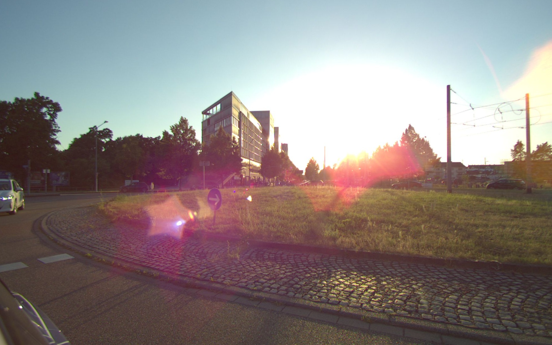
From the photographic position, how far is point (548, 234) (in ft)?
20.7

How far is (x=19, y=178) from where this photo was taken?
149 feet

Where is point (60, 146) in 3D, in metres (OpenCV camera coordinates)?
(-48.04, -5.57, 64.69)

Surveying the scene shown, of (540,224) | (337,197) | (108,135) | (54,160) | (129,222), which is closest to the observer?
(540,224)

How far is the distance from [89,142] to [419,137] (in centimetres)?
7918

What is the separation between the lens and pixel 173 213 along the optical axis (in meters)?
10.0

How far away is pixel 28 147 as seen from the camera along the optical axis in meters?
47.2

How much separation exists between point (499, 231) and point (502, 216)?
251cm

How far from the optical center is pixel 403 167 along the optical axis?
72024mm

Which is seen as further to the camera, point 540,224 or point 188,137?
point 188,137

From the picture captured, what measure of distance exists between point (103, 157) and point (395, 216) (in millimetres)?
82875

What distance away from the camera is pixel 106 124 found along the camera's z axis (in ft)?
141

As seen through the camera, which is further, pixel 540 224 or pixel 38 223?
pixel 38 223

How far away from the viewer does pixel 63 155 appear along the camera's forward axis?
59.0 meters

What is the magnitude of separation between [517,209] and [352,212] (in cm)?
606

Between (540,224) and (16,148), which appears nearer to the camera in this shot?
(540,224)

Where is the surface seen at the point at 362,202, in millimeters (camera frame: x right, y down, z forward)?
(3580, 1215, 12235)

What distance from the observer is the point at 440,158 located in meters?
70.1

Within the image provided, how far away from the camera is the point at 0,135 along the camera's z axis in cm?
4542

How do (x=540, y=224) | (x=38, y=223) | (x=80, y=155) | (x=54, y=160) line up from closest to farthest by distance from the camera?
(x=540, y=224) < (x=38, y=223) < (x=54, y=160) < (x=80, y=155)

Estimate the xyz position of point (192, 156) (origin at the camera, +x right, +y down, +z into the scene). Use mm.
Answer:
(-14844, -2798, 51750)

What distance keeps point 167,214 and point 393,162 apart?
71327mm

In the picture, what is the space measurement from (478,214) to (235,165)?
53060 mm
